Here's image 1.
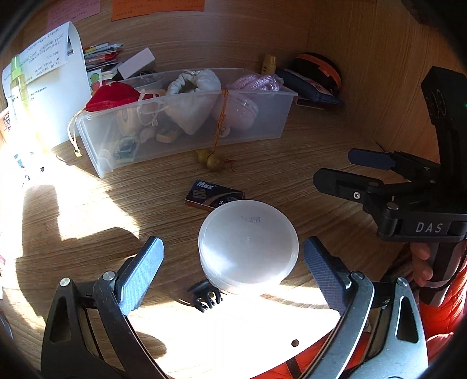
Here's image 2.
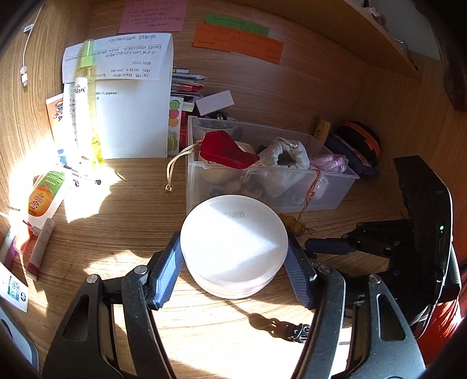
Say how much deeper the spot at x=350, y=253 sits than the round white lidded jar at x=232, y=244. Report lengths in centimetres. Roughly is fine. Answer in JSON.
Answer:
{"value_cm": 10}
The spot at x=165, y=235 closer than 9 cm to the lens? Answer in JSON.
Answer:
{"value": false}
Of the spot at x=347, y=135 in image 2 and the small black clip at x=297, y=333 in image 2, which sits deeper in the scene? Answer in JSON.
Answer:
{"value": "spot at x=347, y=135 in image 2"}
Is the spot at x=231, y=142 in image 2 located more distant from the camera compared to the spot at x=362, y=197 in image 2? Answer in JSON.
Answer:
{"value": false}
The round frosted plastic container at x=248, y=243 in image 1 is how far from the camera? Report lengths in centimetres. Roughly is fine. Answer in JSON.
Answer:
{"value_cm": 10}
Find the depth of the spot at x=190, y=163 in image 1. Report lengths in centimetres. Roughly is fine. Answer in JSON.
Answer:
{"value_cm": 20}
